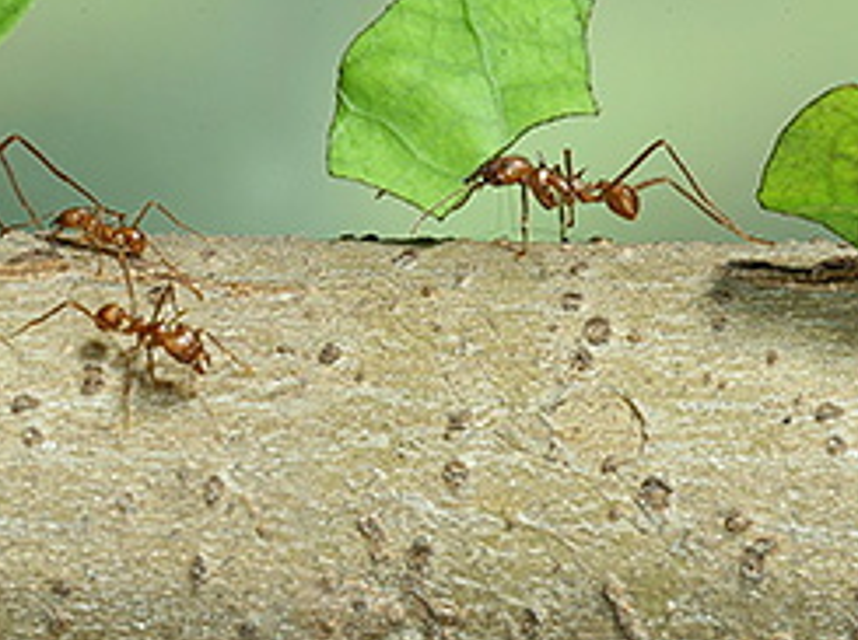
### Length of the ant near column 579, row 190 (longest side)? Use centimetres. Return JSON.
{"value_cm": 1.6}

